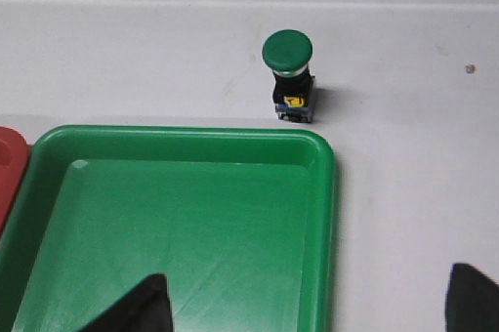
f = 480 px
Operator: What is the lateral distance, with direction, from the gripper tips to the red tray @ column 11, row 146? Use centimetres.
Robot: Left 24.3 centimetres
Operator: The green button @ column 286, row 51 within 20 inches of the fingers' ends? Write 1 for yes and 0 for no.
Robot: 1
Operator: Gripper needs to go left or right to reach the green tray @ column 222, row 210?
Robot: Left
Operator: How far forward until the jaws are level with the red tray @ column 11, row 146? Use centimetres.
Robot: 28.5 centimetres
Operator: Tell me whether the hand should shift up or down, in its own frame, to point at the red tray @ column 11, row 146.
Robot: Down
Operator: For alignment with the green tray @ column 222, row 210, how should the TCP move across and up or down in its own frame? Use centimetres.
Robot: Left 6.9 centimetres, down 9.2 centimetres
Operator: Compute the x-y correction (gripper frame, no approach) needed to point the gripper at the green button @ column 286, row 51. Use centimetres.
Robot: Left 1.5 centimetres, up 3.2 centimetres
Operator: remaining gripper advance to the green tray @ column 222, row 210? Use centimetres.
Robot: 25.6 centimetres
